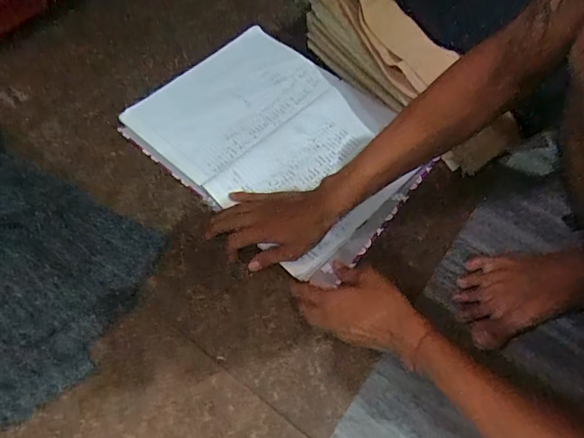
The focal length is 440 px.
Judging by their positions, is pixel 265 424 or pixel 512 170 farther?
pixel 512 170

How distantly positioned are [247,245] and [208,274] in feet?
0.201

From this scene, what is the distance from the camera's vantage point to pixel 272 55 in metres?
0.751

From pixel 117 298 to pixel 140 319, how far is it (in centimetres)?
4.1

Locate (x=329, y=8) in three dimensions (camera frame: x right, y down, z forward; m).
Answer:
(0.060, -0.339, 0.703)

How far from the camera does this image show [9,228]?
0.536 m

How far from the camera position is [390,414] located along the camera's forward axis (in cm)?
48.1

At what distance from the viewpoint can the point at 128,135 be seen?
0.683 m

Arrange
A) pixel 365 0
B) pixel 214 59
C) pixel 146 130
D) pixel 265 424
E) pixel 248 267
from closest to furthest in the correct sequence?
pixel 265 424
pixel 248 267
pixel 365 0
pixel 146 130
pixel 214 59

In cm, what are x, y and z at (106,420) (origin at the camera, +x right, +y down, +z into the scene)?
(-20.1, 21.8, 47.3)

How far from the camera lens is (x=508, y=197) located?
609 millimetres

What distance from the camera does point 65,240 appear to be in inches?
21.55

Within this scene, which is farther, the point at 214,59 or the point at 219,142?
the point at 214,59

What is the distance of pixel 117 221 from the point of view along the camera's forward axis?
588mm

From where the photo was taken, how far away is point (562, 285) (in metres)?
0.510

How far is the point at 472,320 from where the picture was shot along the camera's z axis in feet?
1.731

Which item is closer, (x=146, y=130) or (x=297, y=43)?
(x=146, y=130)

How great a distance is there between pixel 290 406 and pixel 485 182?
0.398m

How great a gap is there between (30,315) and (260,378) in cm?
27.1

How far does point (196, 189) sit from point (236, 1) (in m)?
0.513

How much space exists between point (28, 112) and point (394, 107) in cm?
57.5

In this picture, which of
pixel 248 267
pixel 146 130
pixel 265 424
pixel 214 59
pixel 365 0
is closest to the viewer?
pixel 265 424

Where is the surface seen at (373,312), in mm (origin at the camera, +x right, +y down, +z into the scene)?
(82, 94, 438)
